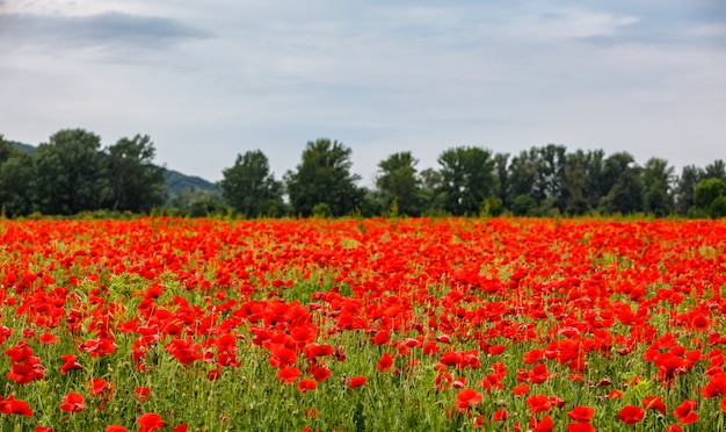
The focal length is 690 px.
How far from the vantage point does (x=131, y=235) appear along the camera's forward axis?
13641 mm

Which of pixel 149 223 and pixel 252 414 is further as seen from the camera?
pixel 149 223

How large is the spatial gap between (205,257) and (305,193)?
61.8m

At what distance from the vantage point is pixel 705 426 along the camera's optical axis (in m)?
3.75

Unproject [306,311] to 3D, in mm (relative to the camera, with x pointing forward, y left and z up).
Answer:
(4020, 329, -559)

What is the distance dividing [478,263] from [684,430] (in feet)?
16.1

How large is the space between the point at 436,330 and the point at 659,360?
2.09 meters

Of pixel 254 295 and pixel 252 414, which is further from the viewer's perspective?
pixel 254 295

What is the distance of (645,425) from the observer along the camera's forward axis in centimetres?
393

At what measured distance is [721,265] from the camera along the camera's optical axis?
800 cm

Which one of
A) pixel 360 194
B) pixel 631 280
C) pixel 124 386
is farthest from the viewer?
pixel 360 194

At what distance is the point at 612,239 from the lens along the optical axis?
487 inches

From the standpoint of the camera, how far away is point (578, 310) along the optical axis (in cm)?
662

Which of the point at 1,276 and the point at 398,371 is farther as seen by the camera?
the point at 1,276

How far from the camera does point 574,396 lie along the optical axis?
417 cm

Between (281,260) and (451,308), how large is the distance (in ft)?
15.1

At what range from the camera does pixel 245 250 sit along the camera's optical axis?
1123 cm

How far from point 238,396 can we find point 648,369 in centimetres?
289

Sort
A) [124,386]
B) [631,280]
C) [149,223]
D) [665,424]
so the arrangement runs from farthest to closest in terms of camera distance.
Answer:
[149,223]
[631,280]
[124,386]
[665,424]

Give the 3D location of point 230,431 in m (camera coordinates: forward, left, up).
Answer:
(3.60, 0.69, -1.13)

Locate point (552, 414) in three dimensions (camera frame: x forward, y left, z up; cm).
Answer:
(399, -110, -115)

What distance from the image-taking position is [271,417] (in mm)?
3584

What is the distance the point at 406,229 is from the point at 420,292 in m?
8.83
